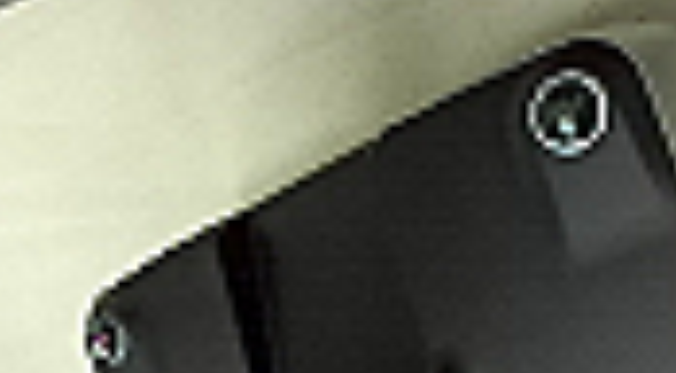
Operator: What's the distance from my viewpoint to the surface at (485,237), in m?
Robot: ~0.498m.
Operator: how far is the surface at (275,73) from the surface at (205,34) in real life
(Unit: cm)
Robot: ~13.4cm.
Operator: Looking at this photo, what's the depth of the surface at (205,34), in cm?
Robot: ~104.0cm.
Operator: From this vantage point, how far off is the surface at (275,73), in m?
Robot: ~0.972m.
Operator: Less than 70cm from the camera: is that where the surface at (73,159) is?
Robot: No.
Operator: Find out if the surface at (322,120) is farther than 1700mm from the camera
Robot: No.
